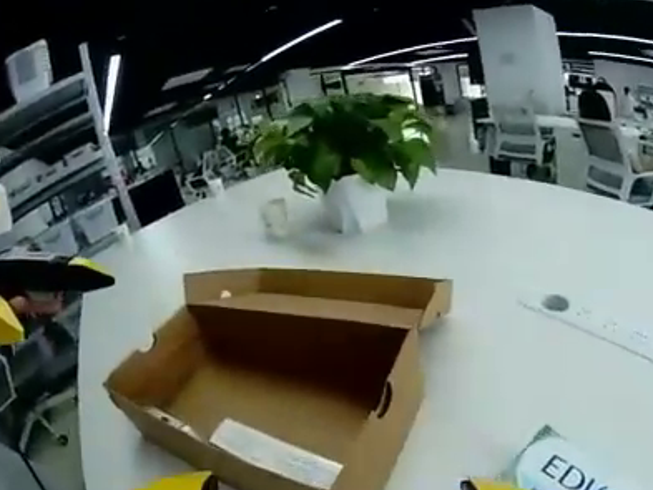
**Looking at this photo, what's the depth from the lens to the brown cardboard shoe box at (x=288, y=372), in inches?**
14.9 inches

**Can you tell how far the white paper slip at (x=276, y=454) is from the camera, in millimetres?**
213 millimetres

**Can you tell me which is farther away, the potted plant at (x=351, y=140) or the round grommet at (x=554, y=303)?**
the potted plant

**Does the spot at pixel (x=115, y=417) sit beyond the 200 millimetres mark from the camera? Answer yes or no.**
yes

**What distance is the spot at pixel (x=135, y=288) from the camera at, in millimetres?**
794 millimetres

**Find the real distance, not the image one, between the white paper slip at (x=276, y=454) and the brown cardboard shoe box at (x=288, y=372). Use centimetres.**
16.6 centimetres

